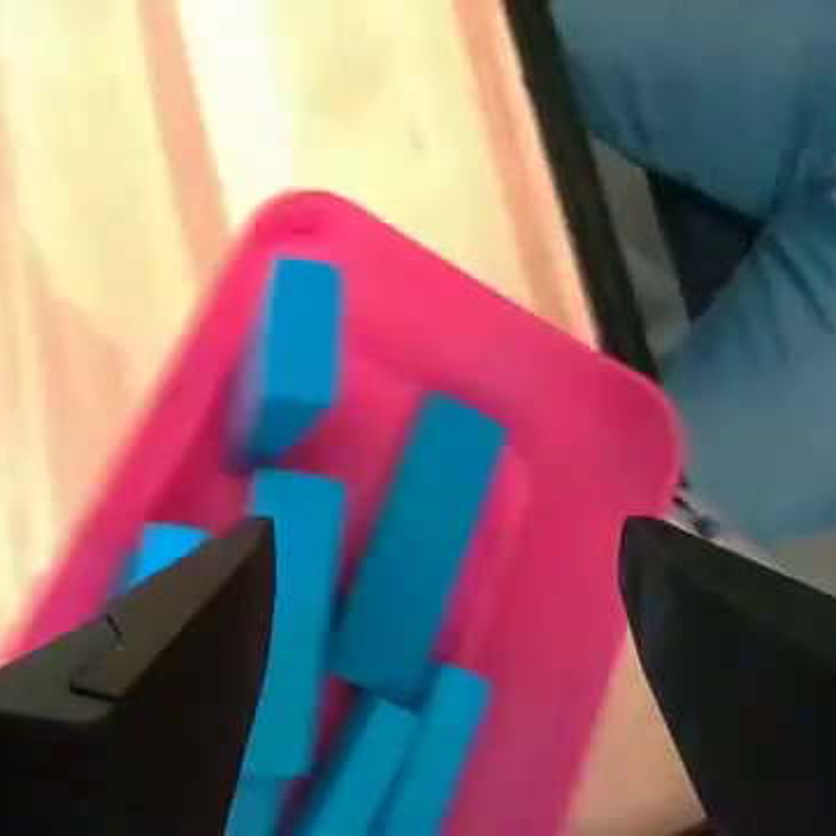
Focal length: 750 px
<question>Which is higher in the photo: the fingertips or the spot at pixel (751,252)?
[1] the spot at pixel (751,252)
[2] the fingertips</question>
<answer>1</answer>
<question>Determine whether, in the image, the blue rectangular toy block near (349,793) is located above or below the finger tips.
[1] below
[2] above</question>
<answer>1</answer>
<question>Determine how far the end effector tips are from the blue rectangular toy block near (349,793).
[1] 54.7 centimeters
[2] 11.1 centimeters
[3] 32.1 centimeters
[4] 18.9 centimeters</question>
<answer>2</answer>
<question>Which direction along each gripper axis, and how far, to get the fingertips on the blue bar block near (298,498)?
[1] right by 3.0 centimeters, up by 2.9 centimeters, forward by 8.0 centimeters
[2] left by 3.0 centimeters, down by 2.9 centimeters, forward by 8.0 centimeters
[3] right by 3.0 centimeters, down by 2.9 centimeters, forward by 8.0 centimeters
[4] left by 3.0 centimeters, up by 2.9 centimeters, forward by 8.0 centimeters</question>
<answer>2</answer>
